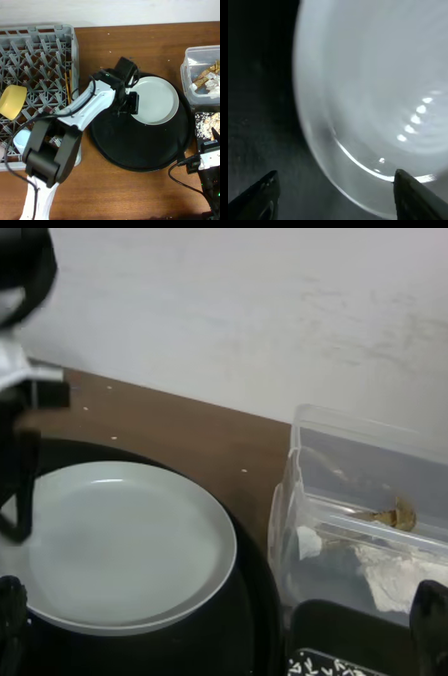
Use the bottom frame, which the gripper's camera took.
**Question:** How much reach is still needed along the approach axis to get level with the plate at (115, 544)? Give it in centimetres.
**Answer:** ~19.8 cm

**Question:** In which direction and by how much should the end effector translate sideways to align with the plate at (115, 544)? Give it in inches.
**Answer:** Left 3.3 in

